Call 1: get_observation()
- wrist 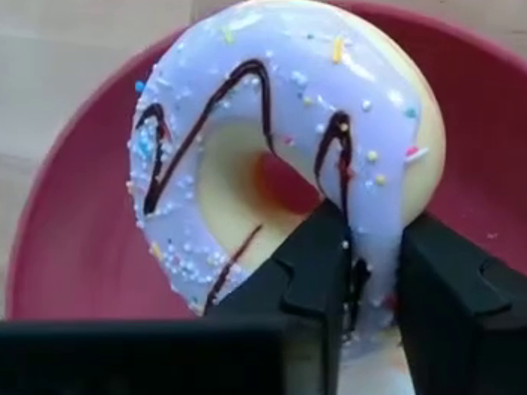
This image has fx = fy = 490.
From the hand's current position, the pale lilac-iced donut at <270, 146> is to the left.
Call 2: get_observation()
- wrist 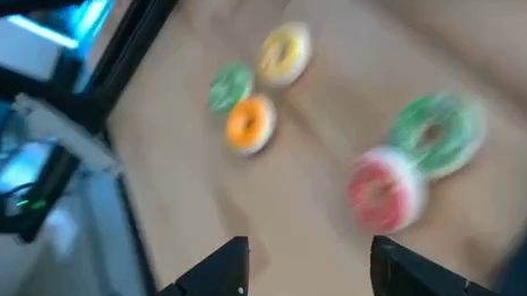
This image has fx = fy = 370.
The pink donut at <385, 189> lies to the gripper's right.
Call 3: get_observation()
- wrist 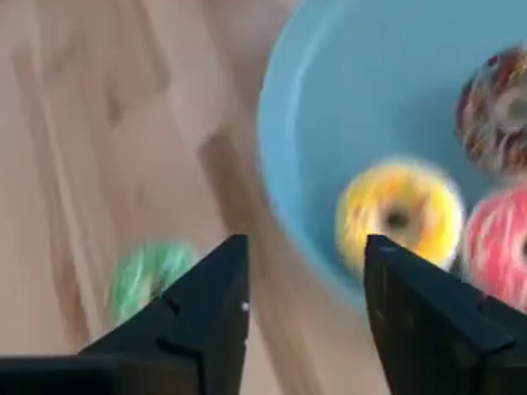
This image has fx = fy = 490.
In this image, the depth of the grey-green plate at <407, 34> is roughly 22 centimetres.
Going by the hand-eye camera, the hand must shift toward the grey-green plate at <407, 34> up.
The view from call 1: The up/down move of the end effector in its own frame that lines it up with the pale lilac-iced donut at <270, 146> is 2 centimetres up.
